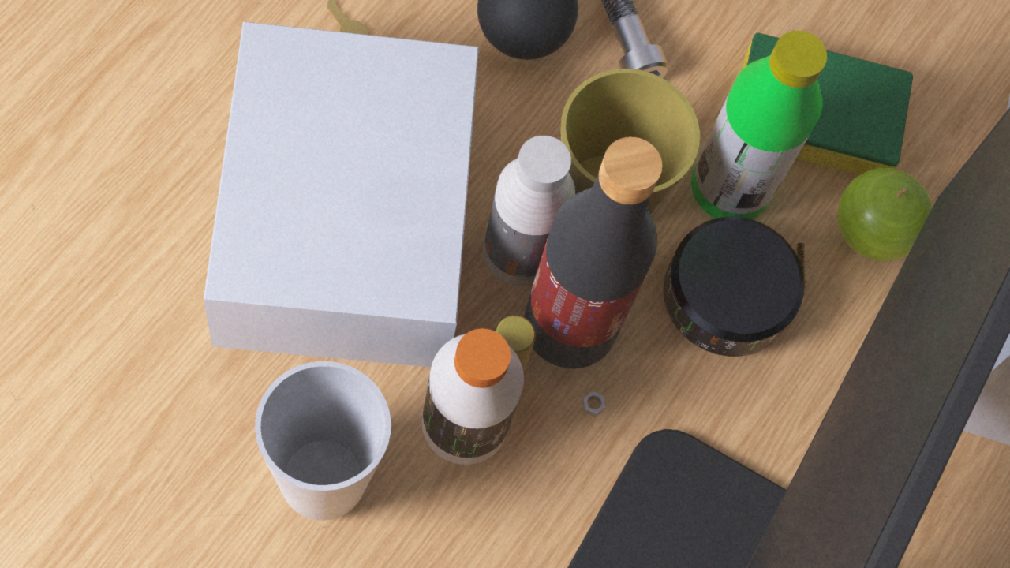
**Question:** closer one? the box at x=342, y=196 / the point at x=475, y=3
**Answer:** box at x=342, y=196

**Question:** What's the z-distance of the point at x=39, y=219 from the camera, in centimeters? Digits only.
**Answer:** 105.8

**Question:** How far into the scene is the point at x=375, y=88, counting from the camera, in centimeters? Digits only.
**Answer:** 102.4

**Question:** The can at x=733, y=286 is how far from the camera, in centimeters? Digits only.
**Answer:** 105.0

**Question:** What's the camera depth reading for the key at x=346, y=20, in centimeters? Digits only.
**Answer:** 113.0

**Question:** Quick sanity check: the bottle at x=596, y=259 more than 130 cm out from the camera? Write 1 for yes and 0 for no.
**Answer:** 0

**Question:** The point at x=440, y=337 — depth, in centimeters? Digits only.
**Answer:** 99.6

**Question:** Please tell me the depth of the point at x=392, y=182 as seen from the camera. (Unit: centimeters) Digits only.
**Answer:** 100.2

